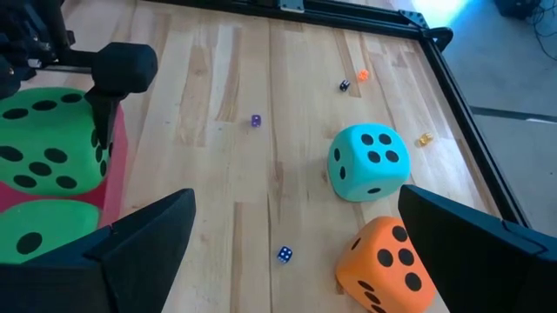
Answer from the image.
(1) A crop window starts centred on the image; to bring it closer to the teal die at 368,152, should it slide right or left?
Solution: right
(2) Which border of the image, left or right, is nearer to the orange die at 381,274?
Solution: right
